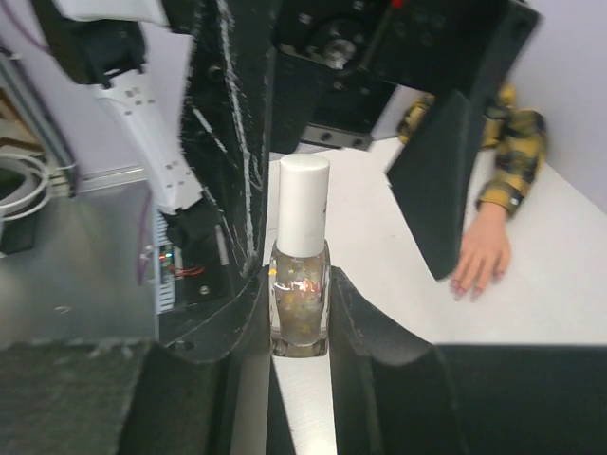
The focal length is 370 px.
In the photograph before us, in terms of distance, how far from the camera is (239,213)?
0.445ft

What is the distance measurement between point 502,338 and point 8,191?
0.952 m

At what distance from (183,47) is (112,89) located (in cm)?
31.7

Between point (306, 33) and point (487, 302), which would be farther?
point (487, 302)

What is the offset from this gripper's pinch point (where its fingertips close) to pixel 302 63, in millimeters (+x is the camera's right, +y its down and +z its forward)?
(0, -94, 17)

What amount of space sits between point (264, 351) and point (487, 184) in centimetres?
74.7

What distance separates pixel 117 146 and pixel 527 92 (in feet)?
3.062

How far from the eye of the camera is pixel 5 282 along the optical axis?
644mm

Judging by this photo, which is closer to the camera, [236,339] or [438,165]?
[236,339]

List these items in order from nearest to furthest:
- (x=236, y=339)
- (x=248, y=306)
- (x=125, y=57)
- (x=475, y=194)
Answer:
(x=236, y=339)
(x=248, y=306)
(x=125, y=57)
(x=475, y=194)

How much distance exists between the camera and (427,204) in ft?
0.604

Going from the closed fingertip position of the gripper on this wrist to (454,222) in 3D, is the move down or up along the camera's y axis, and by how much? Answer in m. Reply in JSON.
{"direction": "up", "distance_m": 0.022}

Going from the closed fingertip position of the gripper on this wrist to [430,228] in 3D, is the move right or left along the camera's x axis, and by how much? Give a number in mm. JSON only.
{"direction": "right", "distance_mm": 63}

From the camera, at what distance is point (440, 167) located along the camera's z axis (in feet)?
0.582

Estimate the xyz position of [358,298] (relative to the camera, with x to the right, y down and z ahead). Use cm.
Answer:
(1.6, 1.9, 10.8)

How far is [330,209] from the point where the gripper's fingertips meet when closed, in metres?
0.611

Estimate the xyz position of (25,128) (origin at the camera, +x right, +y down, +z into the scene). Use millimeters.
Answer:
(-622, -231, 815)

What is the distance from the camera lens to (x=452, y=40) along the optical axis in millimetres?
172

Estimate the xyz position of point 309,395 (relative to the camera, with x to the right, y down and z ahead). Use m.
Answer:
(0.007, 0.228, 0.513)

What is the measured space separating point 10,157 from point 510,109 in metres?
1.107

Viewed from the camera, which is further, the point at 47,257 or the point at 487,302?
the point at 47,257

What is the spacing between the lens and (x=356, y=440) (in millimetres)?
71

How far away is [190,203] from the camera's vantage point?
21.51 inches

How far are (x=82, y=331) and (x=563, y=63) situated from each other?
1026 mm

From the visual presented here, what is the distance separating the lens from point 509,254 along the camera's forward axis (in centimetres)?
64.2

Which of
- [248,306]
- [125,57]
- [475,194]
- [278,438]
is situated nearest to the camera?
[248,306]

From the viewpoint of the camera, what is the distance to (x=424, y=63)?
17.8 centimetres
